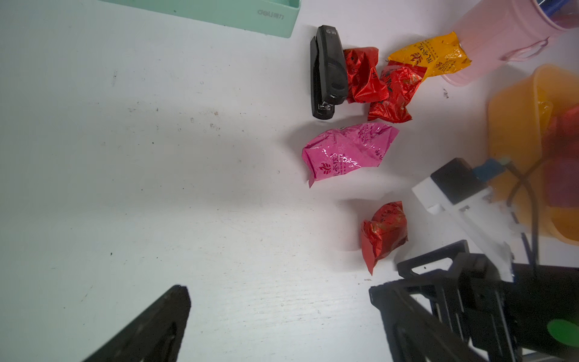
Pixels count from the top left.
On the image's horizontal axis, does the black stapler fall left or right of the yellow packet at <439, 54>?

left

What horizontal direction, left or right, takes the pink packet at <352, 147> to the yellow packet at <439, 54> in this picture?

right

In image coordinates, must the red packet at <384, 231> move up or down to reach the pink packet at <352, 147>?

up

